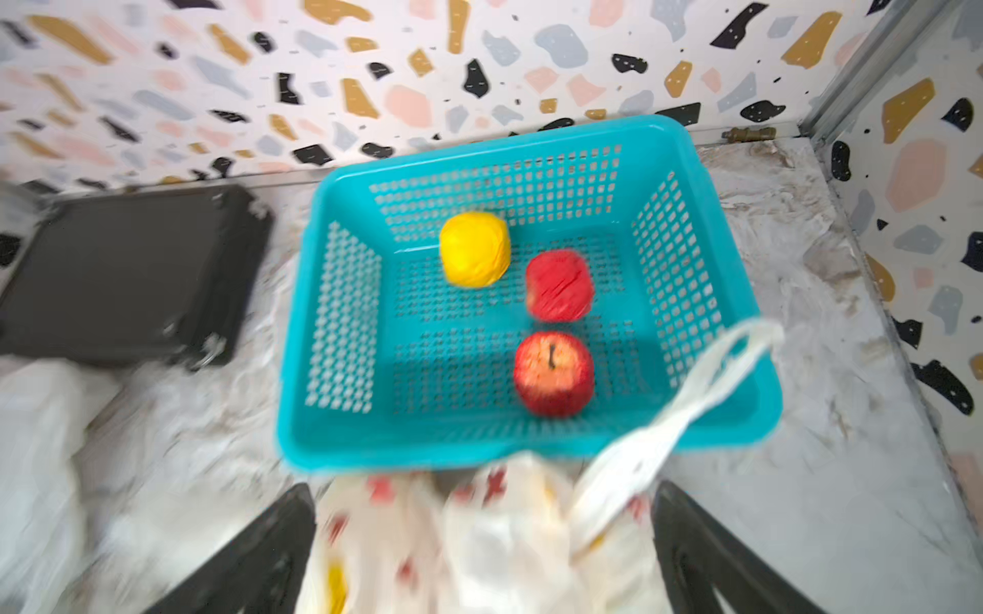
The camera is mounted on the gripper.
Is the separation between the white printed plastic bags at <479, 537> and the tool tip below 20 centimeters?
Yes
